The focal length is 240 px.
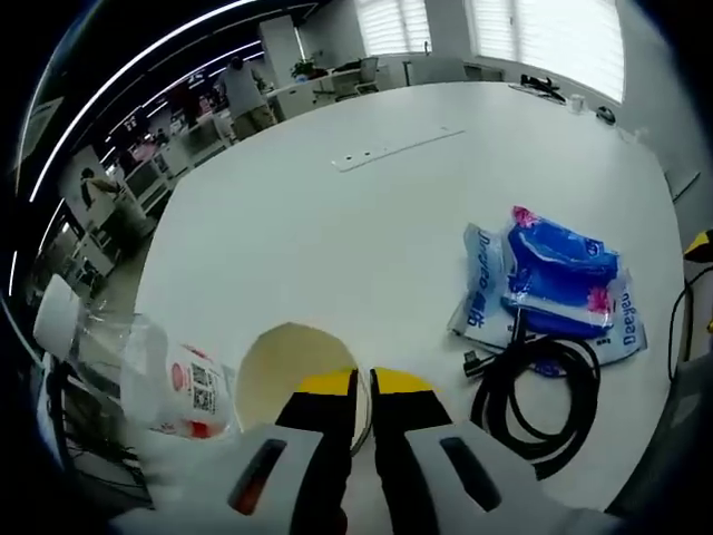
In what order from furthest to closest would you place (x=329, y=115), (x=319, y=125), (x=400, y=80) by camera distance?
(x=400, y=80) > (x=329, y=115) > (x=319, y=125)

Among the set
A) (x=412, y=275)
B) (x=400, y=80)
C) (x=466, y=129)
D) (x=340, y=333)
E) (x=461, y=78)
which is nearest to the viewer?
(x=340, y=333)

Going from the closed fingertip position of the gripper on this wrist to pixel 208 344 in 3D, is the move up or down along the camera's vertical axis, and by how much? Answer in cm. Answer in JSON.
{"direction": "down", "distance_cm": 3.5}

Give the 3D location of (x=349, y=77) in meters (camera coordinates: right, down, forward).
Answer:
(-0.202, -2.709, 2.587)

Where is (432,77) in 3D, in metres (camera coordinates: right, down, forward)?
(0.515, -1.393, 1.272)

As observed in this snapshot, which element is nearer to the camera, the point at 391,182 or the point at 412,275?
the point at 412,275

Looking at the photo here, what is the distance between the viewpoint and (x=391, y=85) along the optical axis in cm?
264.7

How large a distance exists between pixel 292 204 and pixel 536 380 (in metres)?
0.36

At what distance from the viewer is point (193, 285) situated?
26.5 centimetres

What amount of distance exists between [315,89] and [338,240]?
3405mm

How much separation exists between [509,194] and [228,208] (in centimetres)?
45.9

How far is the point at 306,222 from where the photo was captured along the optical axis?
0.965ft

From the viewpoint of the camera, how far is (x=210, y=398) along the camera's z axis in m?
0.09

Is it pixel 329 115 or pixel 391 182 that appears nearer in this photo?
pixel 391 182

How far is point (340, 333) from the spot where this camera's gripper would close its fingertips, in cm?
6.9

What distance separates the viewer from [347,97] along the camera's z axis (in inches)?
105.28

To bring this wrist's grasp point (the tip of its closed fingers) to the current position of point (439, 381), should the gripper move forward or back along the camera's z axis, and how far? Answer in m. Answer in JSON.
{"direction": "forward", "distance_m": 0.027}

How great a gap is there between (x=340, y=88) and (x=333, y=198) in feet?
11.26

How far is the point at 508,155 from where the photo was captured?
1.077ft

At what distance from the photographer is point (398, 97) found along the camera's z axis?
684 mm

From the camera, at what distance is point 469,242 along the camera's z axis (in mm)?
191

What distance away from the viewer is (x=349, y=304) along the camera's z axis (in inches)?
8.18

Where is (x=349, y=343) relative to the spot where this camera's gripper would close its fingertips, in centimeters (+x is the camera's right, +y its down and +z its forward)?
(-0.9, 1.3, 6.0)

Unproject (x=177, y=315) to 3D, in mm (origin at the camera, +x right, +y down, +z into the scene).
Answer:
(-248, 67, 236)

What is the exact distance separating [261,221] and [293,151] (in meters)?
0.26

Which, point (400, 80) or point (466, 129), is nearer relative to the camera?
point (466, 129)

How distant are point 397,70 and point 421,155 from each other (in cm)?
336.5
